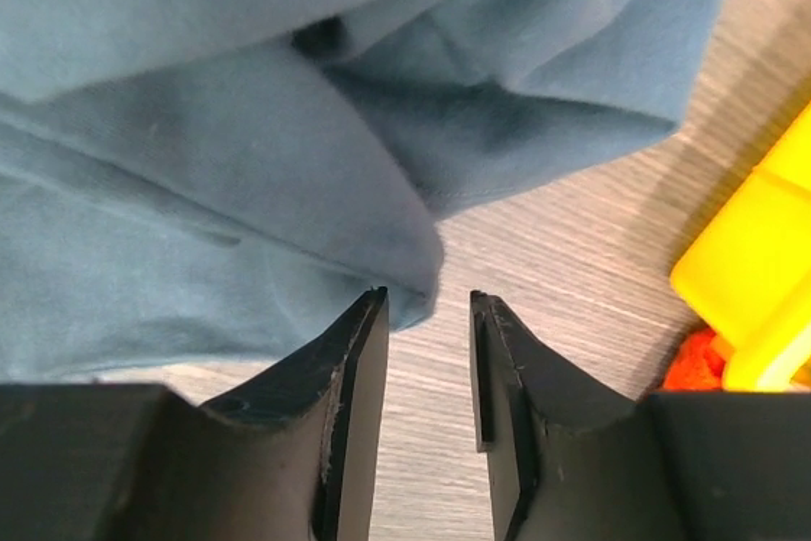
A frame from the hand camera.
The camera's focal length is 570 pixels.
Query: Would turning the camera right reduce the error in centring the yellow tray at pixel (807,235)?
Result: Yes
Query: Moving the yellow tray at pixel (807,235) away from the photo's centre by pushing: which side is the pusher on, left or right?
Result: Left
